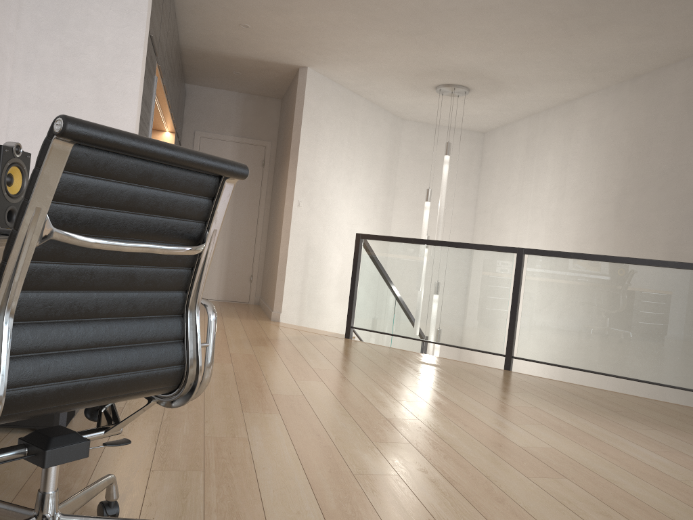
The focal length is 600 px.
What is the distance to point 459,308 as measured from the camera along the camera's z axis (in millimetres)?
5127

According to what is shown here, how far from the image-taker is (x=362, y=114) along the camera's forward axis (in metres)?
7.32

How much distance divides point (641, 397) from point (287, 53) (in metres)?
4.36

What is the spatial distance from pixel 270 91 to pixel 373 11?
10.0 feet

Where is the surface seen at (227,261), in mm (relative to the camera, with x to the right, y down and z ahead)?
(-1542, 22, 7750)

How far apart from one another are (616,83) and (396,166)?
3.13 meters

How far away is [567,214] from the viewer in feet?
20.8

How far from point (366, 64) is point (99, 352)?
5.29 metres

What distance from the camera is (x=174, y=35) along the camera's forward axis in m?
4.92

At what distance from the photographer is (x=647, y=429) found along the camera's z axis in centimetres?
340

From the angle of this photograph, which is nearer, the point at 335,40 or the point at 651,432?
the point at 651,432

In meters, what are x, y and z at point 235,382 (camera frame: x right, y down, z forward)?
(-0.64, 0.70, 3.44)

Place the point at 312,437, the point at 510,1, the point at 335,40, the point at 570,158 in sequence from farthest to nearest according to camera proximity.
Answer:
1. the point at 570,158
2. the point at 335,40
3. the point at 510,1
4. the point at 312,437

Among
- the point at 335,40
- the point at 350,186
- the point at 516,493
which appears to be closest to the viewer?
the point at 516,493

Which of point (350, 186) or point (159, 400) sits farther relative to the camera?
point (350, 186)

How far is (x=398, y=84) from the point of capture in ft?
21.7

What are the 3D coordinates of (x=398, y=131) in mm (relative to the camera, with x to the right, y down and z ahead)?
(703, -1741, 8146)

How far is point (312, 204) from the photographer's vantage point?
6.61 meters

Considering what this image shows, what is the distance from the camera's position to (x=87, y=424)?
8.04 ft

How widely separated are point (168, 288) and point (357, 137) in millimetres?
6132

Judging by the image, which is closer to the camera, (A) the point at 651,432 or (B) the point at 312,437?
(B) the point at 312,437

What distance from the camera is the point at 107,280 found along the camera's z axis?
4.01ft

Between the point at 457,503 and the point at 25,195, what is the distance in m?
1.69
